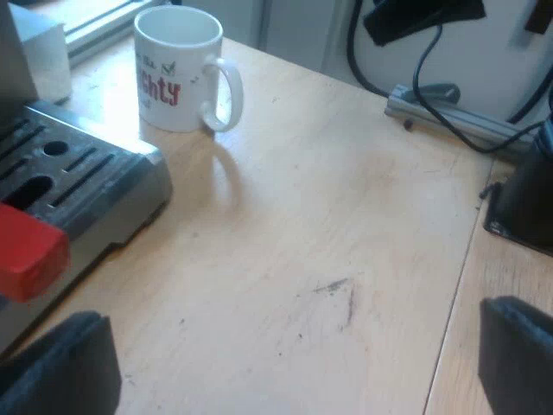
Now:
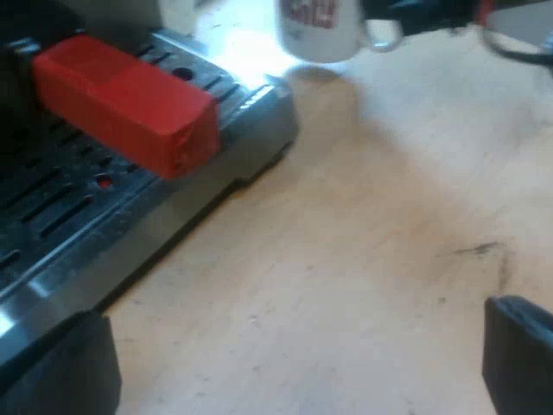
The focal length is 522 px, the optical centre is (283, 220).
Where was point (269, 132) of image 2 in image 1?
[142, 196]
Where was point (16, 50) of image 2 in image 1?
out of view
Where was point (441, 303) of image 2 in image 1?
[300, 339]
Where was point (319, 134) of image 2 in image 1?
[192, 189]
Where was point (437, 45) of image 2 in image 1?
[297, 99]
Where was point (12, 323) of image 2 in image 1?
out of view
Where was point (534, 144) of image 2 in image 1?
[378, 188]
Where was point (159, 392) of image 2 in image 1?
out of view
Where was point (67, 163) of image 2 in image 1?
out of view
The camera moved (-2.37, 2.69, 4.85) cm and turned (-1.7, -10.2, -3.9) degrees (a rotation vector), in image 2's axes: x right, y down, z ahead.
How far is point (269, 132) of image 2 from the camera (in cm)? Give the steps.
In image 1: (142, 196)
Lens distortion: small
Without the rotation = (142, 196) rotated by (1.7, 10.2, 3.9) degrees = (240, 175)
Disparity in y = 175 - 132 = 43 px
Pixels from centre = 175 - 220 = -45 px
Depth = (focal length * move down - pixels from centre * move ahead) / disparity = (522 * 2.69 - (-45) * 4.85) / 43 = (1404.18 - (-218.25)) / 43 = 1622.43 / 43 = 37.7 cm
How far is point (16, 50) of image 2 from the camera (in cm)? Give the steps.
In image 1: out of view, so can't triangulate
Depth: about 13.6 cm
